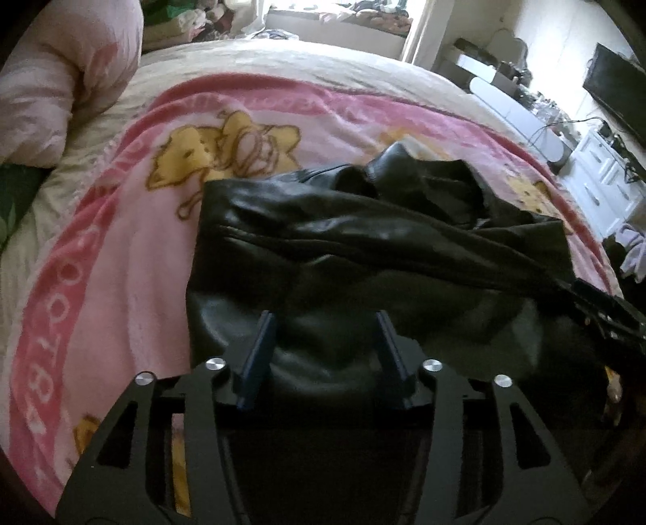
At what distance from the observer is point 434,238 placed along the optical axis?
178 mm

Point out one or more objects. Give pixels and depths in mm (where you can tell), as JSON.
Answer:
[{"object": "pink cartoon blanket", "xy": [101, 263]}, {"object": "white dresser", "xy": [606, 182]}, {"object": "dark screen", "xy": [618, 93]}, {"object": "black leather jacket", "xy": [363, 242], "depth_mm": 162}]

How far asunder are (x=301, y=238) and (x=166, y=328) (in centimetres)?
11.5

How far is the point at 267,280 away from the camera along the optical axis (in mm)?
144

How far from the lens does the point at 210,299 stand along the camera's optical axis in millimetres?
135

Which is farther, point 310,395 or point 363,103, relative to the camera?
point 363,103

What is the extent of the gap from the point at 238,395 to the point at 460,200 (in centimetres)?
31.4

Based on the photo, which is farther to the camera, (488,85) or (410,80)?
(488,85)

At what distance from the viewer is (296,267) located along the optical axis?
0.499ft

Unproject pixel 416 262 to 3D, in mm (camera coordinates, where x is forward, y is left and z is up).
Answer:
(165, -65, -4)

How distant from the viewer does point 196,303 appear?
0.427 ft

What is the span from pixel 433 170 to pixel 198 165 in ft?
0.980

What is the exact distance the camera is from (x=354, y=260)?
0.526 ft

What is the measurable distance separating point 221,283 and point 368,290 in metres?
0.089

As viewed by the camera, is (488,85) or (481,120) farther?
(488,85)

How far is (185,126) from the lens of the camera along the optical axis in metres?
0.295

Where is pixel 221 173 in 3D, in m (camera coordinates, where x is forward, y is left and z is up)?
(0.242, 0.109, 0.090)

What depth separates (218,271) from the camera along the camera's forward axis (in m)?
0.143
